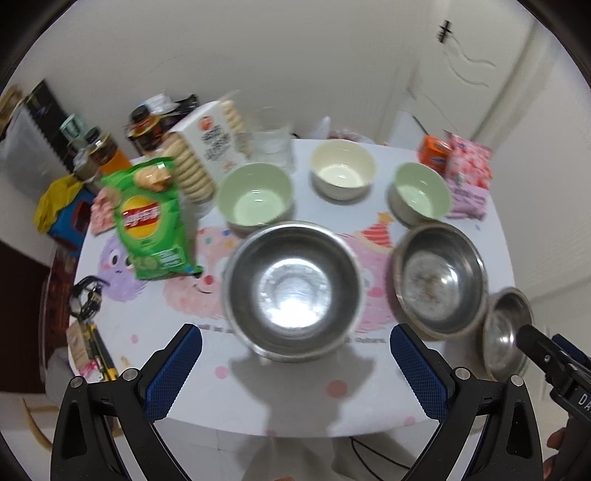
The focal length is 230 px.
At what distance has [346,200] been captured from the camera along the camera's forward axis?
0.392m

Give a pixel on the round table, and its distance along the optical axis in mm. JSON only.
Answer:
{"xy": [295, 399], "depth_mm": 280}

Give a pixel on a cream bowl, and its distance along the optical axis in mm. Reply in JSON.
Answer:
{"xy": [342, 171], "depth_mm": 413}

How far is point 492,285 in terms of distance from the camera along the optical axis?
338 millimetres

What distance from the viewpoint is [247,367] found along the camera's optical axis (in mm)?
296

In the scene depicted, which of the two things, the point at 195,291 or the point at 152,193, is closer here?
the point at 152,193

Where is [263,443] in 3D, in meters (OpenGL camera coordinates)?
(-0.132, -0.723, -0.672)

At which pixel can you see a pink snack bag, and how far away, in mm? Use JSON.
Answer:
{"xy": [468, 165], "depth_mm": 323}

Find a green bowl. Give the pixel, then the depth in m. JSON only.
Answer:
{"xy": [254, 194], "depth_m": 0.383}

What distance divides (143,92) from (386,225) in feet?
3.641

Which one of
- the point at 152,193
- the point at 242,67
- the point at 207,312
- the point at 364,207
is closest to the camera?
the point at 152,193

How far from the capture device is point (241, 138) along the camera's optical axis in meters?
0.360

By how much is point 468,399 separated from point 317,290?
28.4 centimetres

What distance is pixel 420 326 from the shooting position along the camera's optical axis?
0.268 metres

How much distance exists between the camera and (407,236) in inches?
12.19

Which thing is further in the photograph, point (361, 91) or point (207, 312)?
point (361, 91)

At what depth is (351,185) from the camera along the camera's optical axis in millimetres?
401

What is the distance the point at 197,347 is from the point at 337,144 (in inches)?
15.31

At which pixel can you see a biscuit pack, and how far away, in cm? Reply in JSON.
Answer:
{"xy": [207, 152], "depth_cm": 31.4}

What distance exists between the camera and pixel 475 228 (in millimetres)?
381

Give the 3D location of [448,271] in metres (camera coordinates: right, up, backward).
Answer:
(0.267, -0.024, -0.337)

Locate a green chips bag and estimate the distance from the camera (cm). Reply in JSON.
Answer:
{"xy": [151, 222], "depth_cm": 27.1}

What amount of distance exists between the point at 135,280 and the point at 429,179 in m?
0.572
